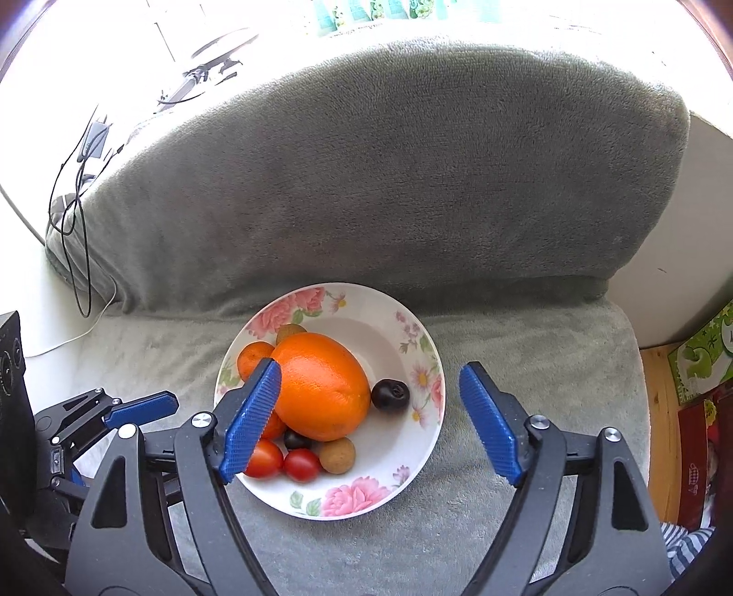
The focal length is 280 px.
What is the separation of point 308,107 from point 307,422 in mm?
173

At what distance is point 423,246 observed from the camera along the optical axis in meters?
0.186

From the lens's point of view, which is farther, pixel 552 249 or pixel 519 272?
pixel 519 272

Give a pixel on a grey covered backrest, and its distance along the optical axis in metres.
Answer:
(367, 184), 0.153 metres

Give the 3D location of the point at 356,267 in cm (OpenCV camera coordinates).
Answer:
(-0.8, -1.6, 21.6)

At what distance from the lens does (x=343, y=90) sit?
0.357 feet

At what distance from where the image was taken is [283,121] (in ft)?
0.406

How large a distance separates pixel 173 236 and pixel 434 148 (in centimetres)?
22.7

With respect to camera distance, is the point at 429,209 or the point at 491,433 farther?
the point at 429,209

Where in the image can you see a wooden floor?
[660,413]

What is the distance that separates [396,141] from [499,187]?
0.062 meters

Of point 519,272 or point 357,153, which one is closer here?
point 357,153

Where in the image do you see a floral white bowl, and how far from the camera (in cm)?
(376, 495), 13.7 cm

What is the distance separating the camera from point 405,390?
0.573 feet

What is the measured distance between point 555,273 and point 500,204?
8.3 cm

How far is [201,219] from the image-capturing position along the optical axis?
190 millimetres

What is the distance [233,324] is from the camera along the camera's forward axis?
27.5 centimetres

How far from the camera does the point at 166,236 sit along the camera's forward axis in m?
0.210

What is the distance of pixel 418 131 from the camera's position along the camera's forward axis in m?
0.121

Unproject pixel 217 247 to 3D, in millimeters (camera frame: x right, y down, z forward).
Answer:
(-129, -36, 217)
